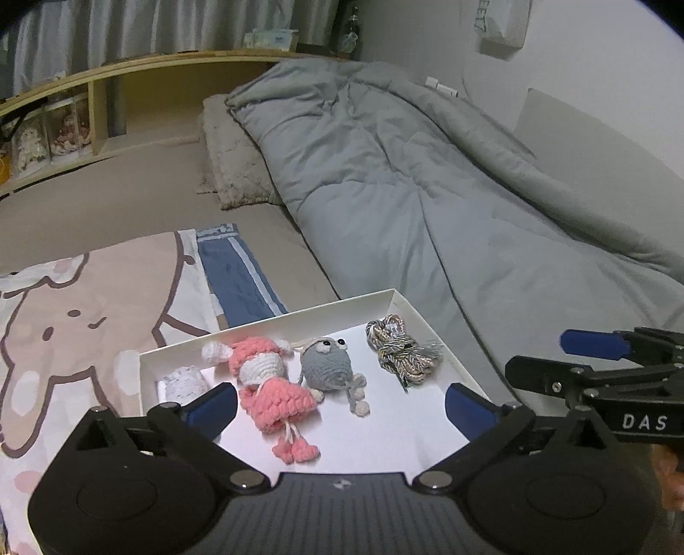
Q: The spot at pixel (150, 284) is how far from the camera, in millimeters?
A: Depth: 391 mm.
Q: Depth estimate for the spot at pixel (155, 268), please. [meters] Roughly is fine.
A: Maybe 0.41 m.
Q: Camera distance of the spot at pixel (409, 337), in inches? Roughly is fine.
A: Looks like 14 in.
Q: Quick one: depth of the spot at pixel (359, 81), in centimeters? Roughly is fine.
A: I'd say 67 cm.
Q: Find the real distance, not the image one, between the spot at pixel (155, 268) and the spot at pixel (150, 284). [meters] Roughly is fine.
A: Best guess: 0.03 m.
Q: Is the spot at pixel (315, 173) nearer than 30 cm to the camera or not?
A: No.
